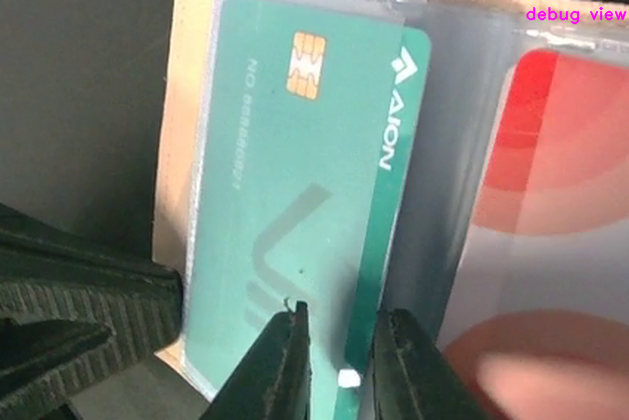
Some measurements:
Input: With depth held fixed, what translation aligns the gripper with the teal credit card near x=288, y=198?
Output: 10 millimetres to the left, 16 millimetres up
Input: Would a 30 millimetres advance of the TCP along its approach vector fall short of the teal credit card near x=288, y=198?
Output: no
